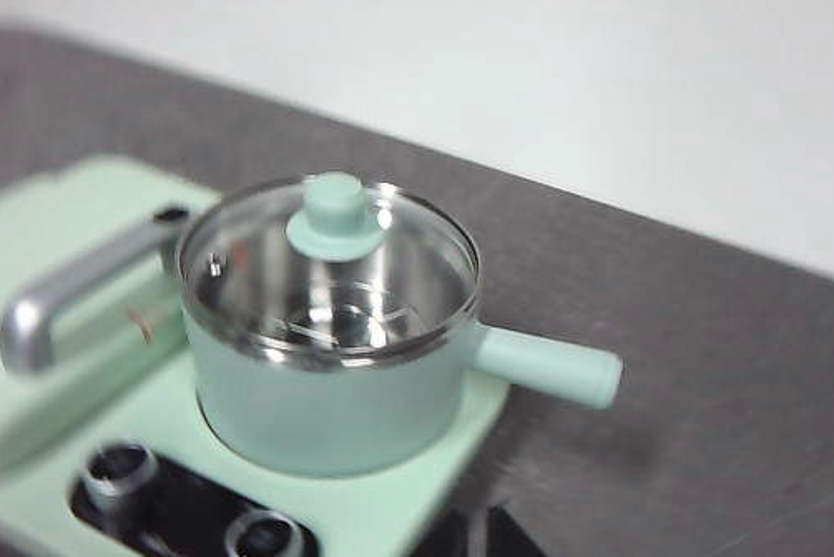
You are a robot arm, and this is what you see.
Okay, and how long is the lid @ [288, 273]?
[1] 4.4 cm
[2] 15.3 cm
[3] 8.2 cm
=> 2
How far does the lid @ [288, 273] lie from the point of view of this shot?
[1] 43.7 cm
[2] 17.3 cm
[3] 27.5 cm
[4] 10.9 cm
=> 1
